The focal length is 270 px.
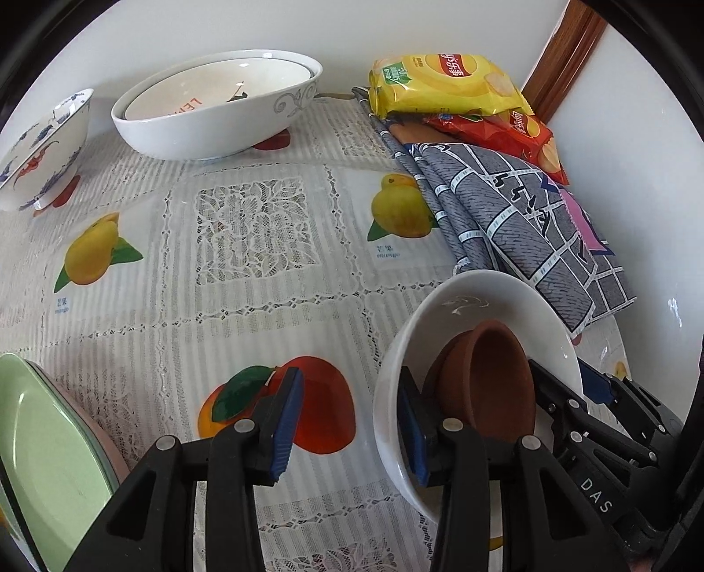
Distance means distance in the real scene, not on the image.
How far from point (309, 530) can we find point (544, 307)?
0.173m

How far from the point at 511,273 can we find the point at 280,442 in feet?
0.543

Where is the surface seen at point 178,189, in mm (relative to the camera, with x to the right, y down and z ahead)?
(-131, -90, 166)

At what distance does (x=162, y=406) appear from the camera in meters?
0.114

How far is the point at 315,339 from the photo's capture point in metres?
0.148

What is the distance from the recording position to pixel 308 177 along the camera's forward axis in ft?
0.632

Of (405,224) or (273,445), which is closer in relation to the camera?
(273,445)

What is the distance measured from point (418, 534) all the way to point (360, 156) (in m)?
0.293

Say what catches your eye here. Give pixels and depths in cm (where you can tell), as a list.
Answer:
- brown terracotta dish [489, 379]: 12.2 cm
- big white scroll-patterned bowl [211, 115]: 12.3 cm
- green plate [44, 462]
- folded grey checked cloth [519, 220]: 14.5 cm
- small white bowl [480, 299]: 12.3 cm
- blue-and-red painted bowl [40, 145]

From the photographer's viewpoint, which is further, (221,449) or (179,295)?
(179,295)

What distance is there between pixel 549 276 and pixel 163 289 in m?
0.235

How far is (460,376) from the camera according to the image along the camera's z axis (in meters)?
0.098

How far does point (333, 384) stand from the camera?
0.457 feet

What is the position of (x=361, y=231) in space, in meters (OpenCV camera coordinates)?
(0.009, -0.052, 0.184)

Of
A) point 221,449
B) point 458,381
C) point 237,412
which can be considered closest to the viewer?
point 221,449

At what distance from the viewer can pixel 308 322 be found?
0.493ft

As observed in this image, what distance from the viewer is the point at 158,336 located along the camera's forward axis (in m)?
0.127

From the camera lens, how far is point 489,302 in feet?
0.412
